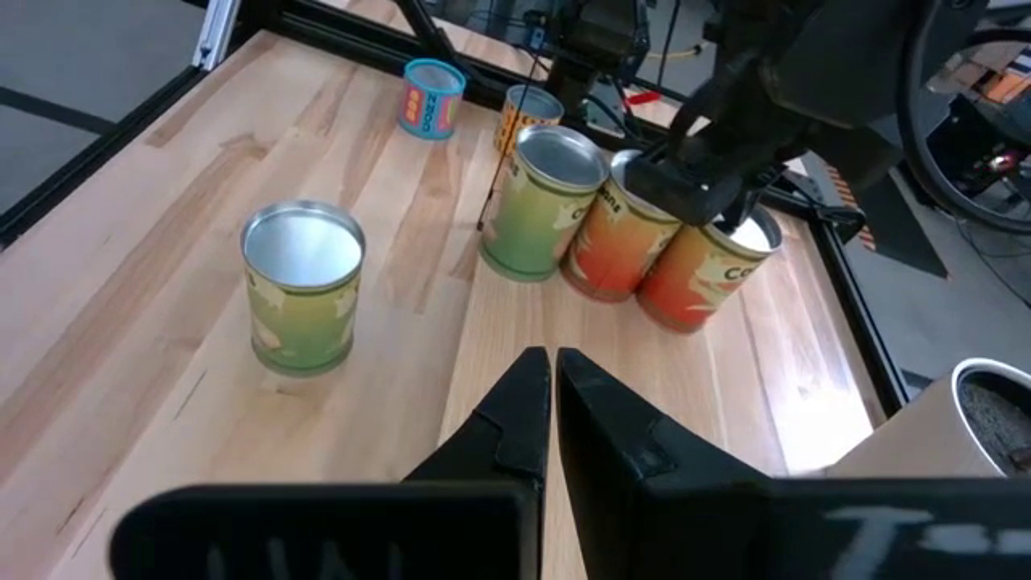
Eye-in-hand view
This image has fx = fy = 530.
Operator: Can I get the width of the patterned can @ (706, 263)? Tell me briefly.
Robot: Side to side, the width of the patterned can @ (706, 263) is about 5.7 cm.
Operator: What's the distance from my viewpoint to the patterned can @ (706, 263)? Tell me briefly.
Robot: From where the picture was taken, the patterned can @ (706, 263) is about 36.7 cm away.
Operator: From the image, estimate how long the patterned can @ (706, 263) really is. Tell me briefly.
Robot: In real life, the patterned can @ (706, 263) is about 11.3 cm long.
